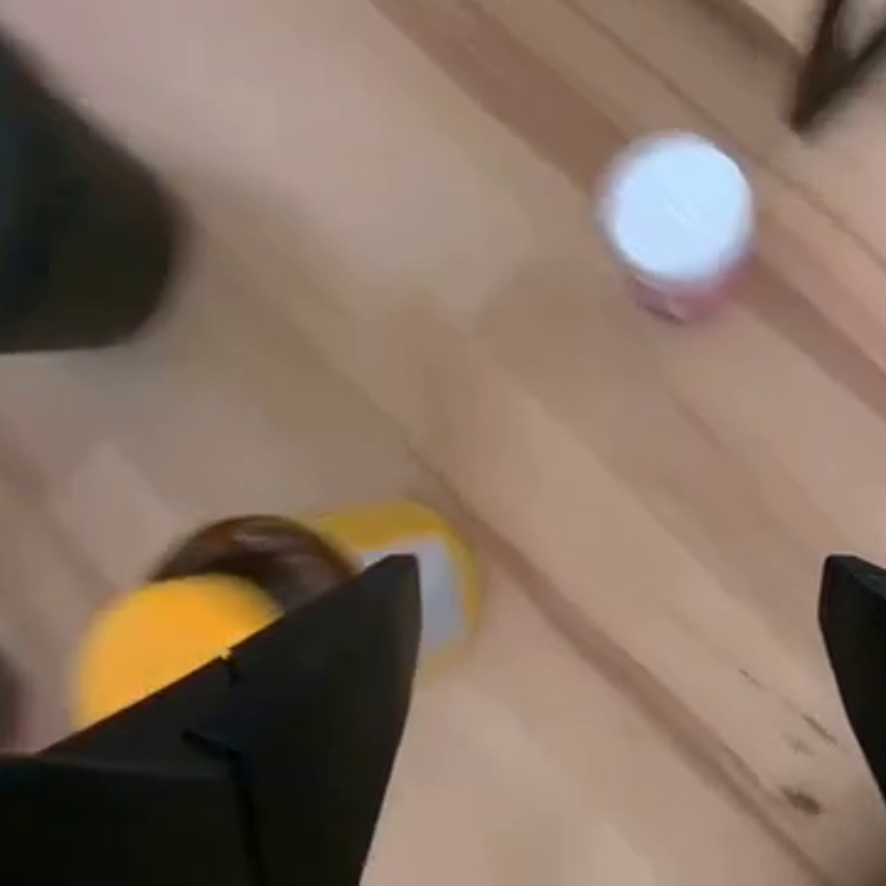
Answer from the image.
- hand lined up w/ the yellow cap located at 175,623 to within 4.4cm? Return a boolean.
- false
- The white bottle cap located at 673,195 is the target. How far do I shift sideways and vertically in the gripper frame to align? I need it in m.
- right by 0.020m, up by 0.043m
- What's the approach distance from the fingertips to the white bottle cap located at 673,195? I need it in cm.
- 12.8cm
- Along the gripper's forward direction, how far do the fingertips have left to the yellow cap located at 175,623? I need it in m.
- 0.054m
